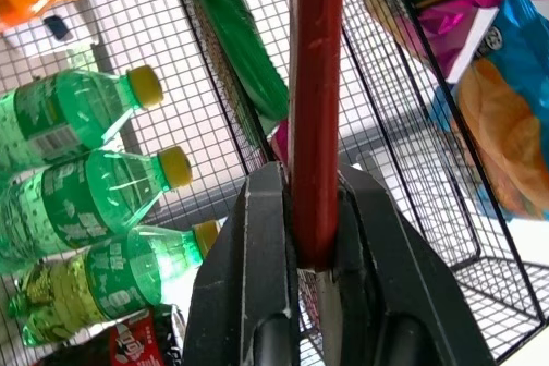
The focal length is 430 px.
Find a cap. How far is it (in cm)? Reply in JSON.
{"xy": [143, 78], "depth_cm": 30.9}
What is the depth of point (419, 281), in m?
0.064
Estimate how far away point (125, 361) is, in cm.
27.8
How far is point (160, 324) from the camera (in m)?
0.294
